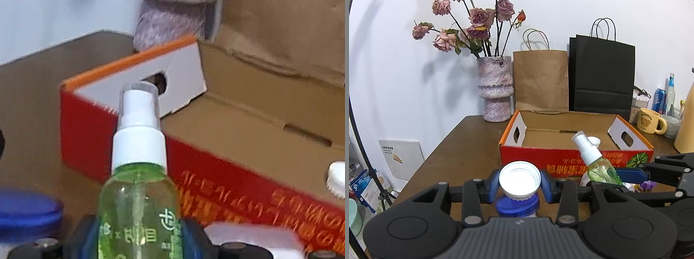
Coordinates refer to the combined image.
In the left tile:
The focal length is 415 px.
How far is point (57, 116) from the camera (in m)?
0.426
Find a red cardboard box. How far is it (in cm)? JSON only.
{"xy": [251, 189], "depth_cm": 24.7}
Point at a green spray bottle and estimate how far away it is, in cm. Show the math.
Pixel: (143, 228)
Edge pixels: (96, 214), (179, 209)
Apparent size = √((179 - 96)² + (214 - 209)²) = 83 px
True size ≈ 2.8 cm
Distance = focal length × true size / apparent size = 415 × 2.8 / 83 = 14.0 cm
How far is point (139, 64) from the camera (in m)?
0.397
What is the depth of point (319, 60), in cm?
51.5
